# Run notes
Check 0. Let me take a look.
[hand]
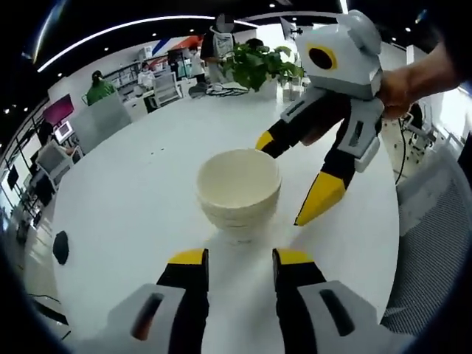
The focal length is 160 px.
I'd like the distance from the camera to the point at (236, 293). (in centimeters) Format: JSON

{"value_cm": 14.8}

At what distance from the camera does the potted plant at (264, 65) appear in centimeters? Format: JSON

{"value_cm": 53.5}

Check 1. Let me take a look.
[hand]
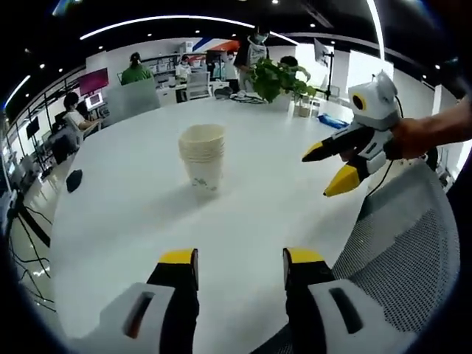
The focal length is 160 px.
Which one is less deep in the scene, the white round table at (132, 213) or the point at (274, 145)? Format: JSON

{"value": "white round table at (132, 213)"}

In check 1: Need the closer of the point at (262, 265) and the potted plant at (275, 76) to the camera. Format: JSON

{"value": "point at (262, 265)"}

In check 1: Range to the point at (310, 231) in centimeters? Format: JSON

{"value_cm": 22.5}

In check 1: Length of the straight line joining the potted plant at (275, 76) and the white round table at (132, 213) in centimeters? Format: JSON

{"value_cm": 77.4}

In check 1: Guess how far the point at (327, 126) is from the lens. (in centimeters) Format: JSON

{"value_cm": 65.1}

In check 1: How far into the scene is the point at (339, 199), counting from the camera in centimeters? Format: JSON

{"value_cm": 27.8}

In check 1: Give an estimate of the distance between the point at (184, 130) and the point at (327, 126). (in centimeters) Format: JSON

{"value_cm": 65.4}

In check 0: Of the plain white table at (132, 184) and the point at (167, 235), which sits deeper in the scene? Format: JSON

{"value": "plain white table at (132, 184)"}

